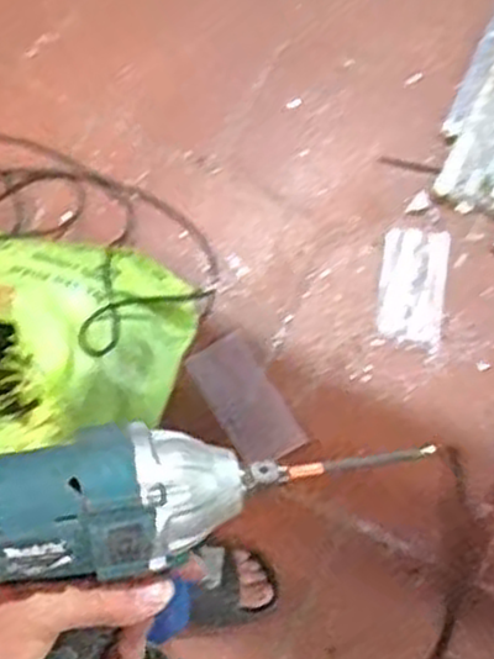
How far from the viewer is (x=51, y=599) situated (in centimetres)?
40.8

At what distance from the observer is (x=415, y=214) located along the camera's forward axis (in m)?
1.451

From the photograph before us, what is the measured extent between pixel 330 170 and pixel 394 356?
1.037 ft

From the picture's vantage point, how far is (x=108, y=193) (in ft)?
4.649

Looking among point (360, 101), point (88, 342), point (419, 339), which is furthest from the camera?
point (360, 101)

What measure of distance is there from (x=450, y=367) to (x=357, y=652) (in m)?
0.432

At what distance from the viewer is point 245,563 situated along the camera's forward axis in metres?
1.226

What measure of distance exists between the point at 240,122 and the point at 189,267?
26.5 cm

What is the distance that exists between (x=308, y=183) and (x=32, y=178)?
1.363ft

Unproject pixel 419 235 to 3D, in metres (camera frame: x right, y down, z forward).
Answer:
(0.259, -0.141, 1.436)

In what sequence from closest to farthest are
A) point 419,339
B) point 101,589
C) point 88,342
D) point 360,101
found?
point 101,589 < point 88,342 < point 419,339 < point 360,101

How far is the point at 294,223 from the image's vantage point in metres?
1.446

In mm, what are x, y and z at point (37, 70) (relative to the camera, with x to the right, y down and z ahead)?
(-328, -403, 1514)

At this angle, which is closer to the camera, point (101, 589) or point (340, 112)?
point (101, 589)

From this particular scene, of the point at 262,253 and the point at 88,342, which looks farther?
the point at 262,253

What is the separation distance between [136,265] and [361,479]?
0.439 metres

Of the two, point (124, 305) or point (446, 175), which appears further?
point (446, 175)

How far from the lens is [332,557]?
1.313 m

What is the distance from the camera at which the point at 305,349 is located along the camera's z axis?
1.368 meters

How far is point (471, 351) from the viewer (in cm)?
138.9

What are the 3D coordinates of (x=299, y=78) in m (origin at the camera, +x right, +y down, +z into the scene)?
(0.084, -0.398, 1.545)

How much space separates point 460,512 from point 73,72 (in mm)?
900

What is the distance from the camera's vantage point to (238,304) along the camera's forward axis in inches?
54.75
